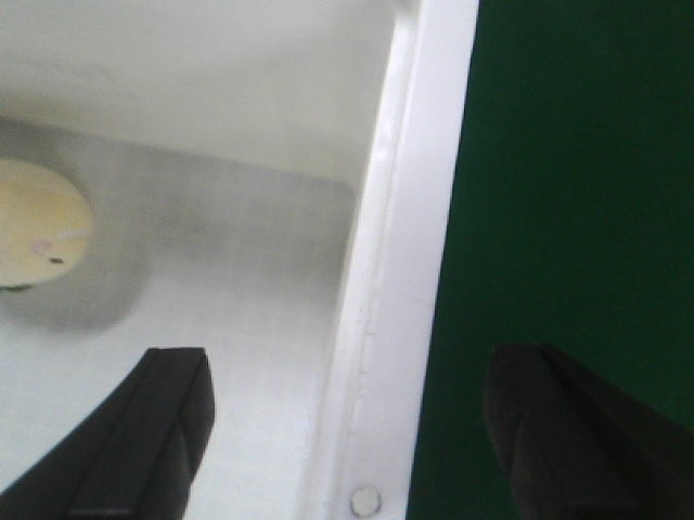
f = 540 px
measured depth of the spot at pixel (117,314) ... 314 mm
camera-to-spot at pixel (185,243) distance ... 324 mm
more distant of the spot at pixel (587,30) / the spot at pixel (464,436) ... The spot at pixel (587,30)
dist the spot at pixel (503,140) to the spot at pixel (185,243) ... 223 mm
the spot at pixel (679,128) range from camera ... 372 mm
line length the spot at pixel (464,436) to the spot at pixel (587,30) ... 293 mm
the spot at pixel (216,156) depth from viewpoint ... 331 mm
